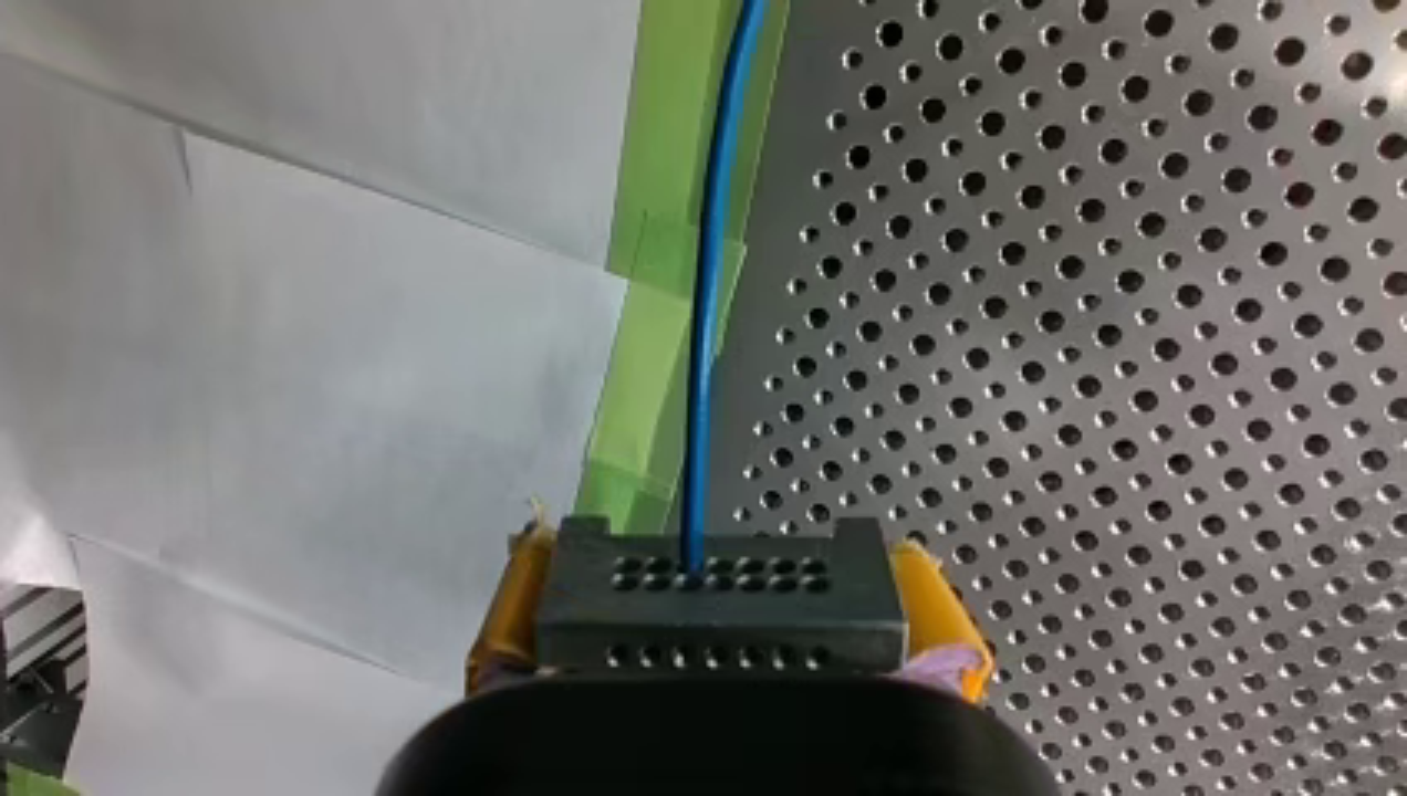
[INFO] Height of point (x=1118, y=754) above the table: 0 millimeters
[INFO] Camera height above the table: 359 millimeters
